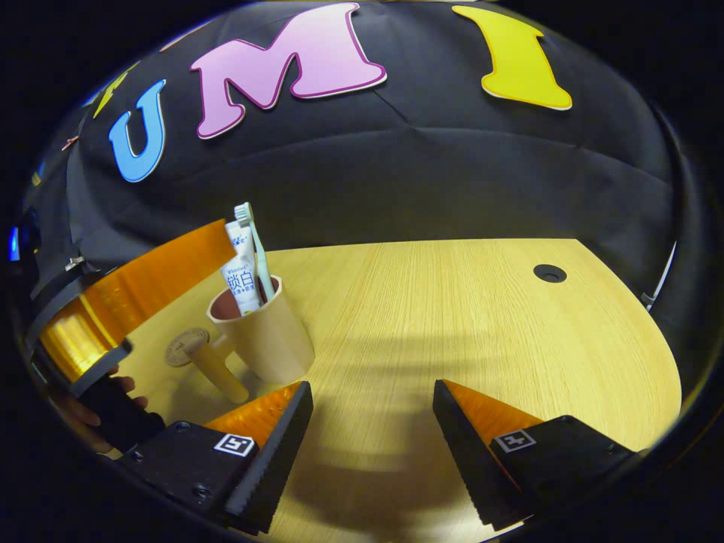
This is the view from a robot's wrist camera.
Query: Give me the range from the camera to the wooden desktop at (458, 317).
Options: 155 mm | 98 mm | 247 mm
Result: 247 mm
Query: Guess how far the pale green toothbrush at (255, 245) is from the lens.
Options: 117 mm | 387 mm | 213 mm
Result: 213 mm
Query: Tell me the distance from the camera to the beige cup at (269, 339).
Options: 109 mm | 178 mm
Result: 178 mm
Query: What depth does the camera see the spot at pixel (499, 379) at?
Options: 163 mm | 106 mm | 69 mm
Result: 163 mm
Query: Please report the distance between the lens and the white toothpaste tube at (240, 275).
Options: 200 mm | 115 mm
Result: 200 mm
